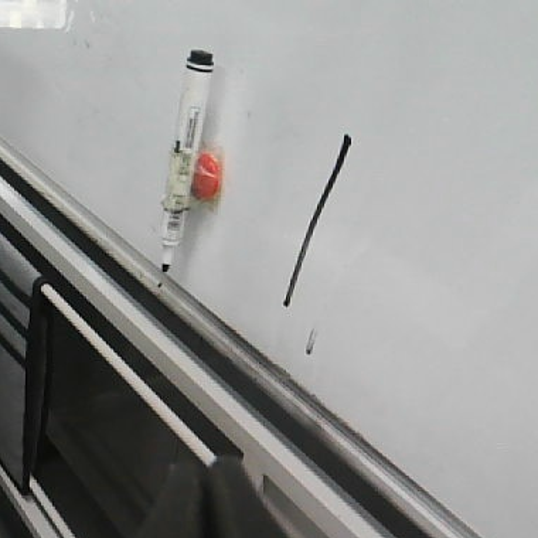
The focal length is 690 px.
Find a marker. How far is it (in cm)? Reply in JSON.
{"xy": [191, 113], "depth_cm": 39.1}
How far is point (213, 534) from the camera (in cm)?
9.1
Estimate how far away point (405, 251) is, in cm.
32.3
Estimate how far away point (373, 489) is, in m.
0.372
